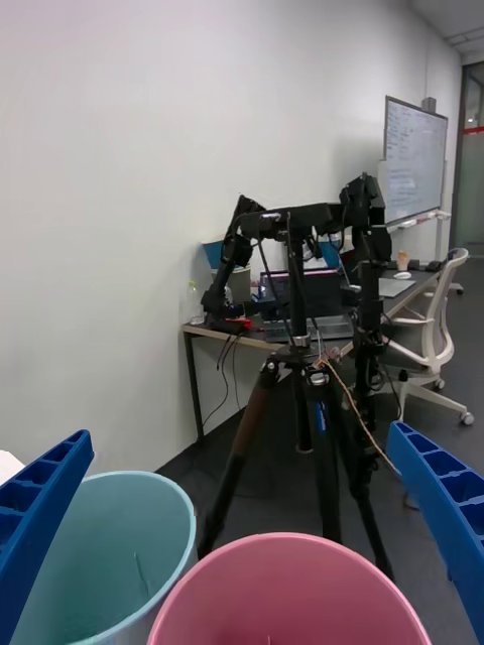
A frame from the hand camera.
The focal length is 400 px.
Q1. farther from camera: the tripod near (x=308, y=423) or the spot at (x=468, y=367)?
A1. the spot at (x=468, y=367)

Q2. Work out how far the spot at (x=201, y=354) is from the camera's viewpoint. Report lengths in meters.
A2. around 2.02 metres

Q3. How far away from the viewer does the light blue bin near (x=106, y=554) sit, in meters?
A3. around 0.40 metres

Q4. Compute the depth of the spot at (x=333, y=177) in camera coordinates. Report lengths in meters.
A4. around 2.83 metres

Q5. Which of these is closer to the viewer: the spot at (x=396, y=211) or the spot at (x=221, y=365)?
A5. the spot at (x=221, y=365)

